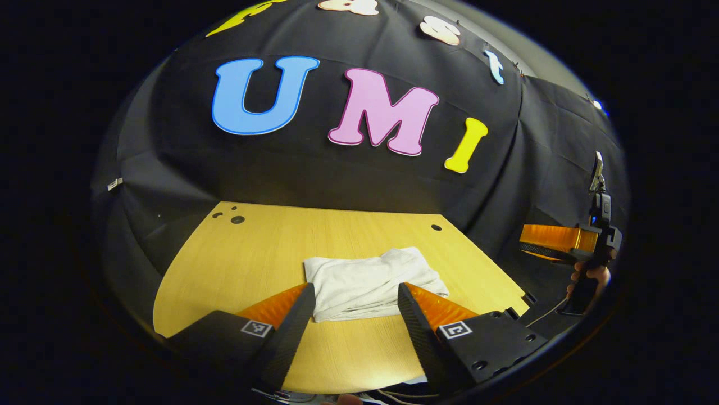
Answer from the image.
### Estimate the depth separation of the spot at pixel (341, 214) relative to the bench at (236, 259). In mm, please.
341 millimeters

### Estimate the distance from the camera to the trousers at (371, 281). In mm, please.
404 millimeters

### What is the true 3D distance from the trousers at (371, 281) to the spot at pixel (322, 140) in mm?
457 millimeters

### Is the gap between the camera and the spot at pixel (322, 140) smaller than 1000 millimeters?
Yep

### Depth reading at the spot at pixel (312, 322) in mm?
284 millimeters

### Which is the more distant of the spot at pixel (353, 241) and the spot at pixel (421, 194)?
The spot at pixel (421, 194)

